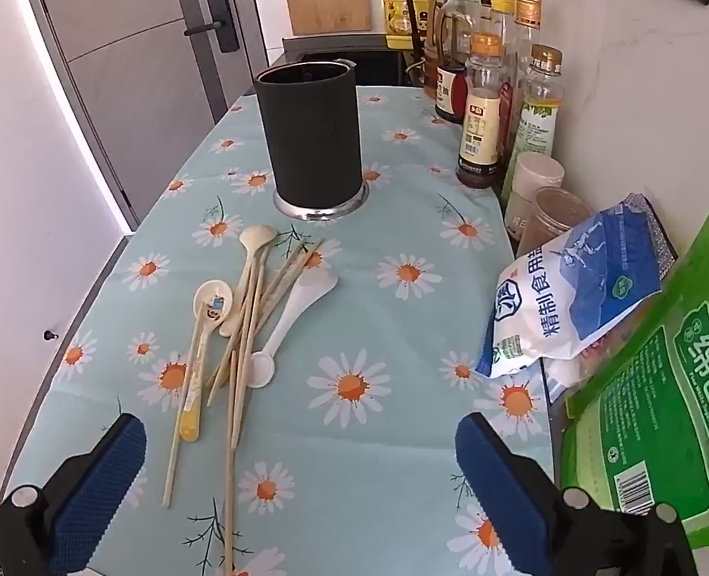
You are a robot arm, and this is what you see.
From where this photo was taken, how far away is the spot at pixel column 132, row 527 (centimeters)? Depth: 21 cm.
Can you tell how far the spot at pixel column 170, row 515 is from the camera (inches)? 9 in from the camera.
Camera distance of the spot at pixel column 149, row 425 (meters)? About 0.27 m from the camera.
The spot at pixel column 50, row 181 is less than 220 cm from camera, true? yes
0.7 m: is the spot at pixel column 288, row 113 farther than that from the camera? no
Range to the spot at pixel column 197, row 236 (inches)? The camera is 17 in from the spot at pixel column 197, row 236.
